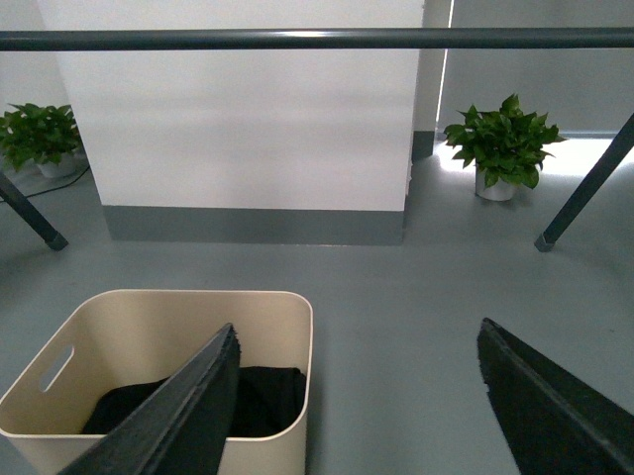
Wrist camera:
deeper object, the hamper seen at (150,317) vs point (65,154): Point (65,154).
